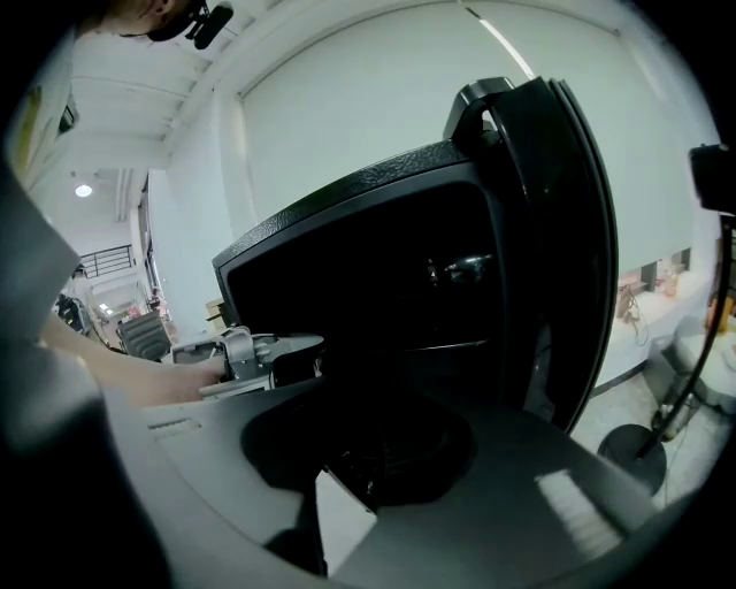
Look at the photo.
I'd like the distance from the camera to the point at 315,142. Round it.
Approximately 68 cm.
Measure how far the point at 283,204 and the point at 422,147 are from each other. Round it.
That's roughly 97 cm.
Seen from the camera, which is farther off, the point at 422,147 or the point at 342,163?
The point at 342,163 lies farther out.
Of the point at 291,154 and the point at 208,254, which lies nearer to the camera?
That would be the point at 291,154.
Checking: how far is the point at 330,145 from my camera right now? Round it.
Estimated at 67 cm.
Can you measure the point at 291,154 to the point at 208,254? Round it.
Looks like 82 cm.
Quick one: depth of the point at 283,204? Round it.
It's about 84 cm away.
